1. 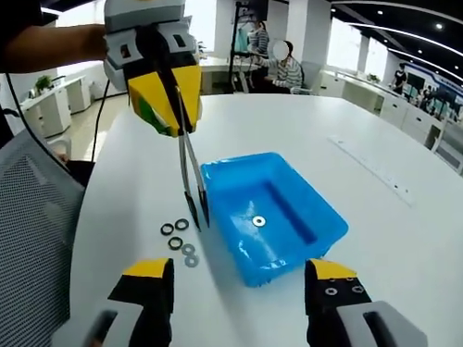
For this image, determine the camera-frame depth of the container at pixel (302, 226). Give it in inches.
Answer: 9.5
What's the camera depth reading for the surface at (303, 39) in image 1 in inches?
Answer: 128.0
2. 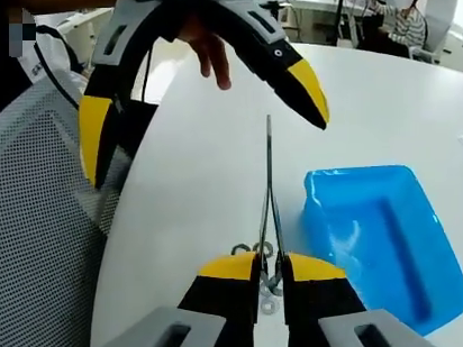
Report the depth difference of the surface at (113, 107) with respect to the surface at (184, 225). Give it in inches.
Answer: -4.8
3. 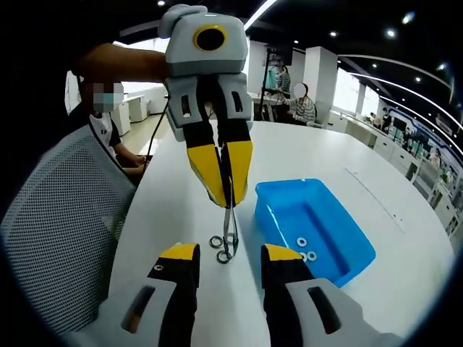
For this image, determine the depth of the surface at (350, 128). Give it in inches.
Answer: 90.0
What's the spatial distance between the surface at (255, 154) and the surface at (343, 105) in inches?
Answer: 211.2
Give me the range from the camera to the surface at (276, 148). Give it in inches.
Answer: 18.3
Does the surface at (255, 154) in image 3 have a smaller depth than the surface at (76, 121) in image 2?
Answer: no
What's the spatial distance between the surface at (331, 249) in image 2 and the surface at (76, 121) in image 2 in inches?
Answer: 11.5
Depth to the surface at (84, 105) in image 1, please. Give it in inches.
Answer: 117.5
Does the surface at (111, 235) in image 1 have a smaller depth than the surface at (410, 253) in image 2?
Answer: no
